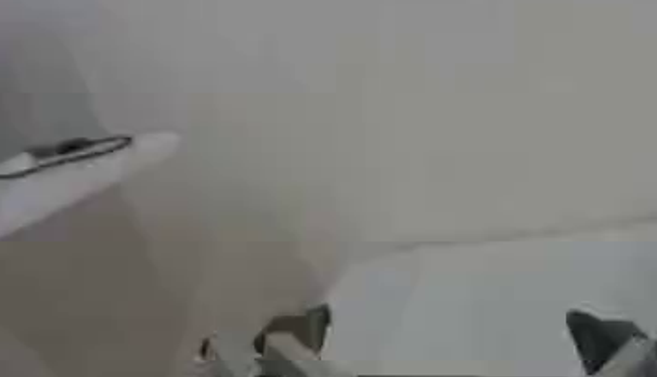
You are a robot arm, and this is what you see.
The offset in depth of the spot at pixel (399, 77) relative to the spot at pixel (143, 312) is -10 inches.
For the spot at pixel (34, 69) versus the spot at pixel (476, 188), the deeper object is the spot at pixel (34, 69).
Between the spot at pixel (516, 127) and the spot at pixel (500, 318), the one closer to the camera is the spot at pixel (500, 318).
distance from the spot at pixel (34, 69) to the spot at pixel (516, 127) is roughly 25 inches
